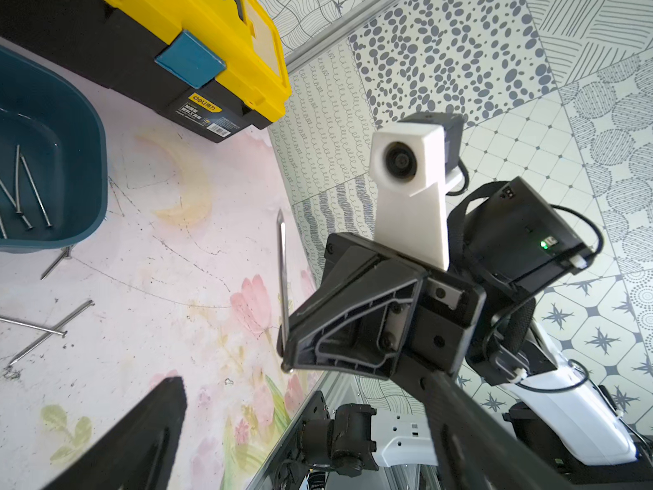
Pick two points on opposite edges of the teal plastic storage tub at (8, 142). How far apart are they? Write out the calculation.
Real size ≈ 16.6 cm
Edge pixels: (8, 50), (8, 251)
Apparent size = 251 - 50 = 201 px
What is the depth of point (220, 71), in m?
0.369
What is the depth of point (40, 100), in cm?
28.0
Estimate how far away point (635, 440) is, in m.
0.320
